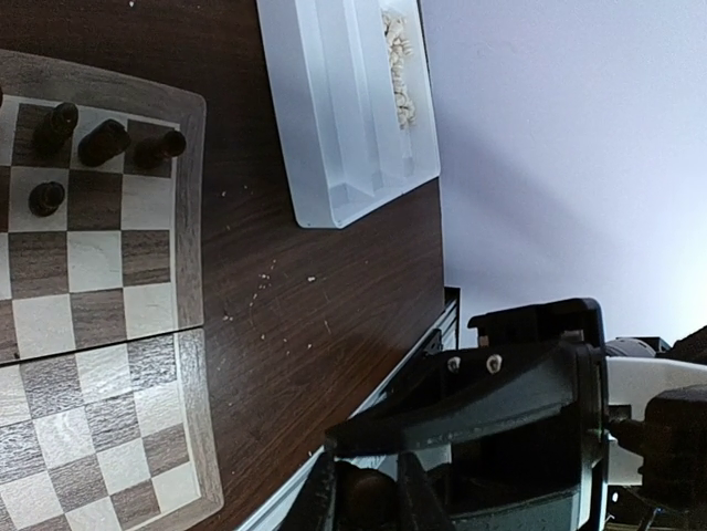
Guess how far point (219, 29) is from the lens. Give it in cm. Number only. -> 22.1
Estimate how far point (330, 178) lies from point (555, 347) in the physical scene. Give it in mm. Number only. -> 286
